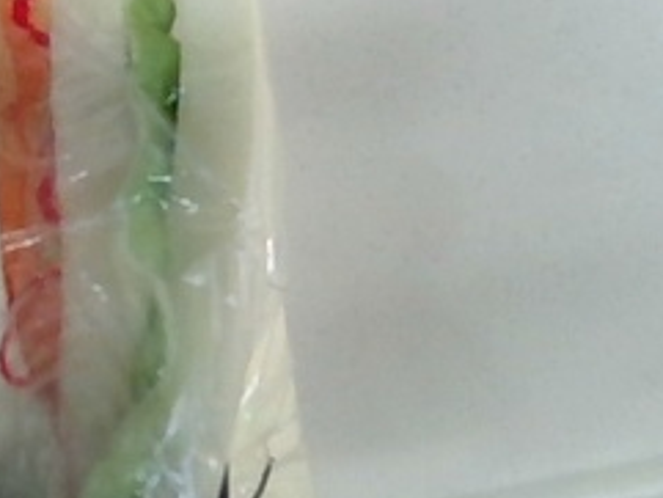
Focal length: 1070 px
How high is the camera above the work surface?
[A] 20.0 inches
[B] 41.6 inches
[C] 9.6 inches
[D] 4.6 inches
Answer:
[C] 9.6 inches
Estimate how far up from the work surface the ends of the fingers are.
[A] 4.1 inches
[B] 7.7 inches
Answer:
[A] 4.1 inches
